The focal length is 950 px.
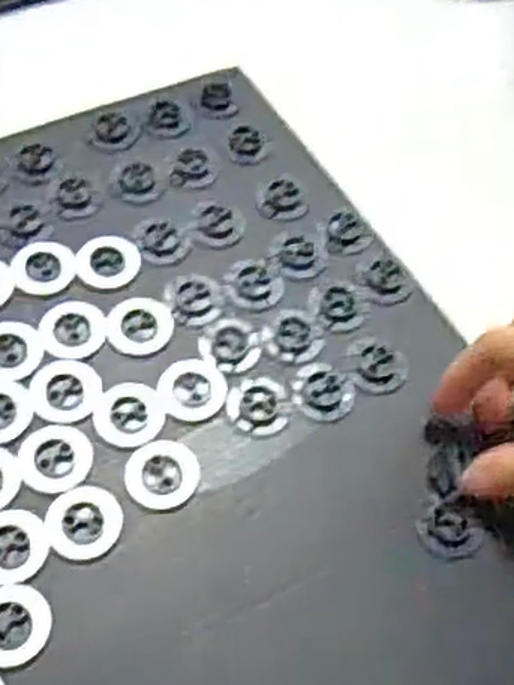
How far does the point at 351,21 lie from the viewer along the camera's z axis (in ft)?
1.801

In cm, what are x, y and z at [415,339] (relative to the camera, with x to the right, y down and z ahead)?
(7.1, -0.1, 42.9)

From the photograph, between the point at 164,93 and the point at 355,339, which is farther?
the point at 164,93

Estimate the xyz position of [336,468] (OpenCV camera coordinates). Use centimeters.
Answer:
(3.3, 5.2, 39.2)

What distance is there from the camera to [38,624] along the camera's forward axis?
13.46 inches

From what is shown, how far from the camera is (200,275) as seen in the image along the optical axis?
0.434 meters

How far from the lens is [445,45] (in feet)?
1.811

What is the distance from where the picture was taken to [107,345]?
0.407 metres

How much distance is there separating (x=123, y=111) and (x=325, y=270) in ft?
0.454

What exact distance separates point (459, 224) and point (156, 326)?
0.571ft

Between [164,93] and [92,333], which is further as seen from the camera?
[164,93]

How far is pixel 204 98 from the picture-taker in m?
0.494

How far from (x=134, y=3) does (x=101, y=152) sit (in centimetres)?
12.0

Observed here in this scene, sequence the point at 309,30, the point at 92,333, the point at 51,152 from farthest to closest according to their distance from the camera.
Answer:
the point at 309,30, the point at 51,152, the point at 92,333

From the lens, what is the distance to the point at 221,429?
0.394 m

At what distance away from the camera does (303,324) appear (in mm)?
425

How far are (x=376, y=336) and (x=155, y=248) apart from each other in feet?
0.361

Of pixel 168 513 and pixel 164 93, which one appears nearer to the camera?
pixel 168 513

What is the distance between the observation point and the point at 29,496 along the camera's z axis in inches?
14.46

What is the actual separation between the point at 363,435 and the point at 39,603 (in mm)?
147

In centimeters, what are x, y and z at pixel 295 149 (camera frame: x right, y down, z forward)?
(2.0, -9.9, 48.3)

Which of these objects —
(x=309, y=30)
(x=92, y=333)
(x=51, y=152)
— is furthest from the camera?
(x=309, y=30)

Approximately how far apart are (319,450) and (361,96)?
0.744ft
